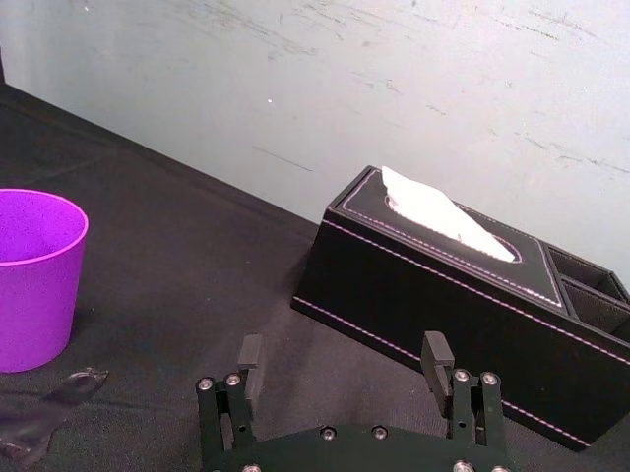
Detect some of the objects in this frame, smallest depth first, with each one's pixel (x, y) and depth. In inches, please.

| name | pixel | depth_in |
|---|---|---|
| clear plastic object | [25, 436] | 7.2 |
| purple plastic cup | [42, 235] | 8.7 |
| black leather tissue box | [553, 324] | 9.5 |
| white tissue | [423, 205] | 11.6 |

